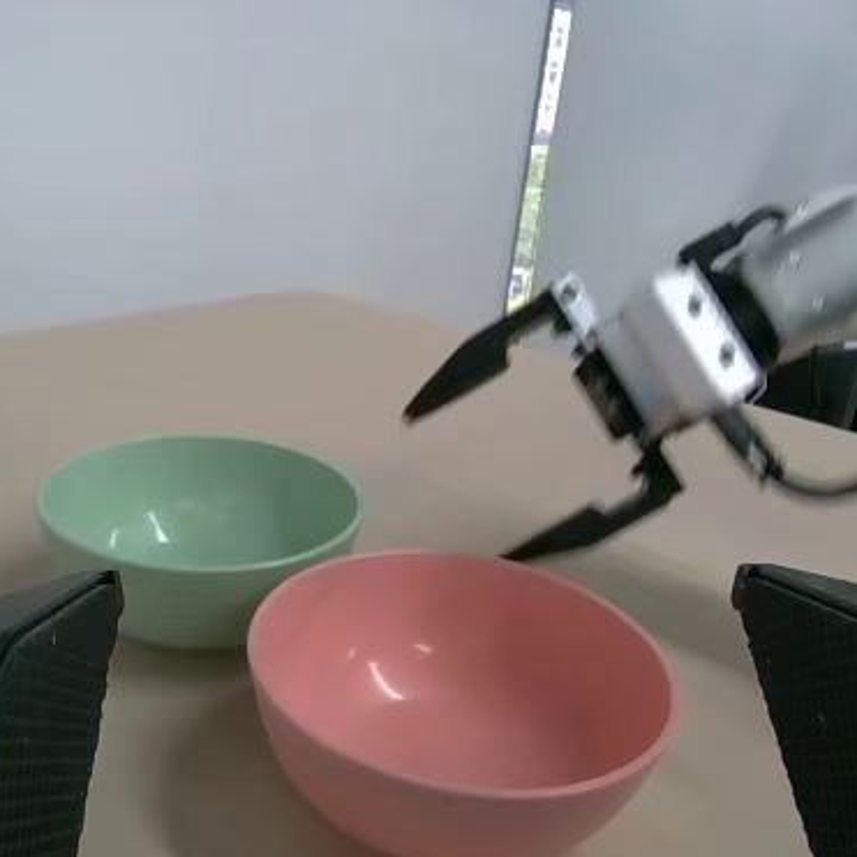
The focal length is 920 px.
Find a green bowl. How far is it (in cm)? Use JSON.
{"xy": [204, 520], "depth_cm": 42.8}
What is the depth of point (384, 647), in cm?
33.7
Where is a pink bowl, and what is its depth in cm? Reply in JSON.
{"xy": [463, 705], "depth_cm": 33.0}
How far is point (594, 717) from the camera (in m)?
0.302
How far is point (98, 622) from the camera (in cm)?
9.2
